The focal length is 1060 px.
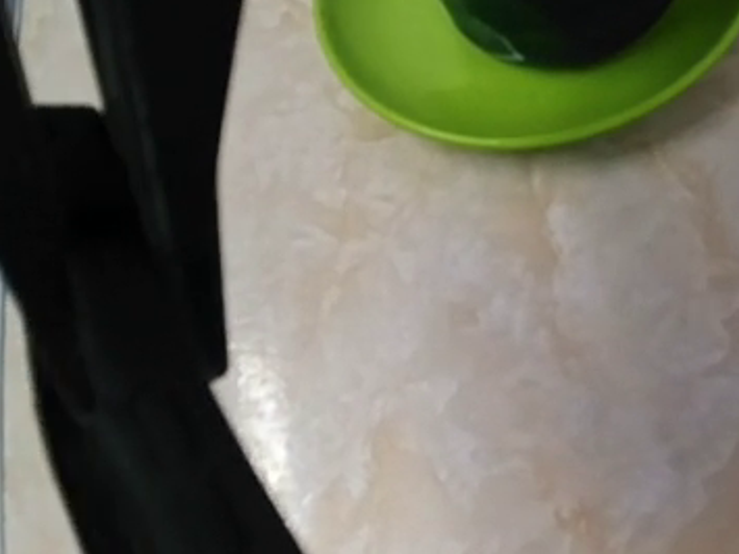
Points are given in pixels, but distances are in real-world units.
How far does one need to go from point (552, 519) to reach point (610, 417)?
1.28 inches

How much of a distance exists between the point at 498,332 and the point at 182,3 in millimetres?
202

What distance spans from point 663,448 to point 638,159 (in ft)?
0.30

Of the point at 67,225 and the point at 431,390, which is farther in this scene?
the point at 431,390

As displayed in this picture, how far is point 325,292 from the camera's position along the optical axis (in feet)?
1.08

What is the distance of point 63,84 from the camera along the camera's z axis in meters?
0.41

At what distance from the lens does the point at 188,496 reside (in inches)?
4.15

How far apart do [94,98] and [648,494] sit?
0.818ft

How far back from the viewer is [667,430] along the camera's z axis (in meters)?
0.28

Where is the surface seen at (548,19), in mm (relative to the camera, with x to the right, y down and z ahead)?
(53, -77, 310)

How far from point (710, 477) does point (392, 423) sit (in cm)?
9.1

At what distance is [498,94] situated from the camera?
33.7 cm

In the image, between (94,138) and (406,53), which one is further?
(406,53)

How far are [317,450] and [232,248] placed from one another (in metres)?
0.08

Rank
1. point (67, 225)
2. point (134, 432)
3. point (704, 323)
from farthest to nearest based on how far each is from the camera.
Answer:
1. point (704, 323)
2. point (67, 225)
3. point (134, 432)

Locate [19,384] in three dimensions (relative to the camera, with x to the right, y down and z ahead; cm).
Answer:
(-11.8, 3.5, 35.0)

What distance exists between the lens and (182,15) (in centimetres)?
11.8

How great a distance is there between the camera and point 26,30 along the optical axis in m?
0.43

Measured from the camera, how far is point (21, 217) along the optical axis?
0.404 ft

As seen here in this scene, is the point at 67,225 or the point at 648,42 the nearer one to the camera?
the point at 67,225

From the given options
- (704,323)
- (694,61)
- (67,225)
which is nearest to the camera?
(67,225)

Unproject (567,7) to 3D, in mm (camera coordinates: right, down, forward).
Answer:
(57, -79, 304)

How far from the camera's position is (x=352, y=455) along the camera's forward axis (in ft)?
0.99
